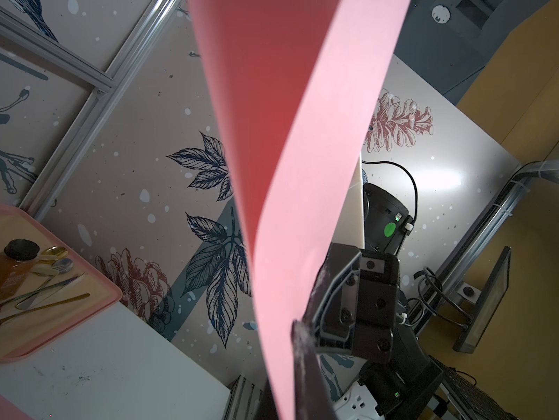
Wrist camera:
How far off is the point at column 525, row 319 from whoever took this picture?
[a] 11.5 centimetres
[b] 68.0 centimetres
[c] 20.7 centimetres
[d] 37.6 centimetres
[b]

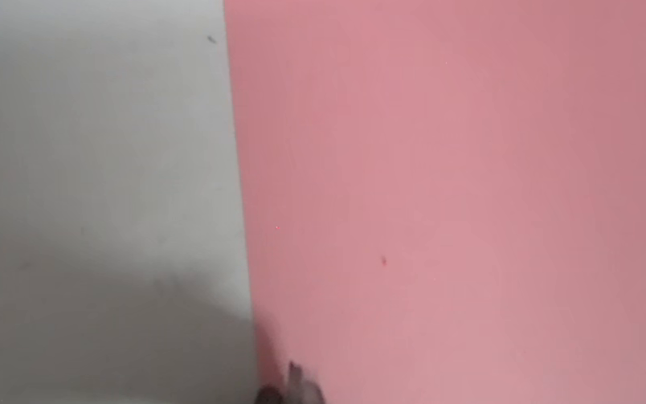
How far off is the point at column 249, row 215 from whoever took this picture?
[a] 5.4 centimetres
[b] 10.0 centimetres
[b]

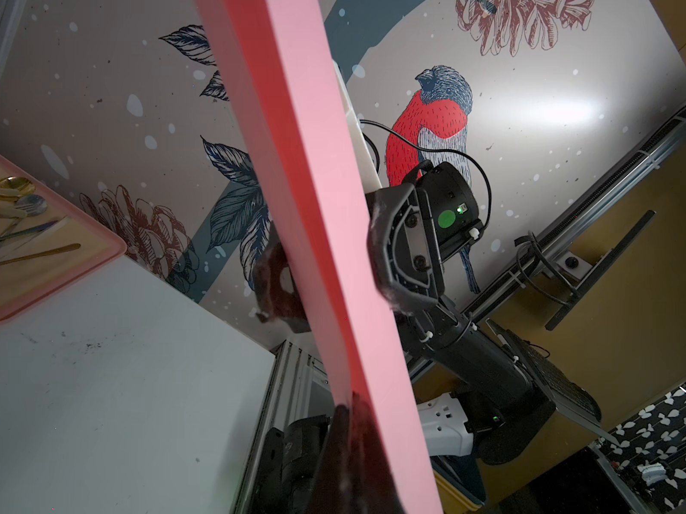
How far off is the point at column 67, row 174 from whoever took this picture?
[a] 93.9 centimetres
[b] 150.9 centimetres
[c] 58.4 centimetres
[c]

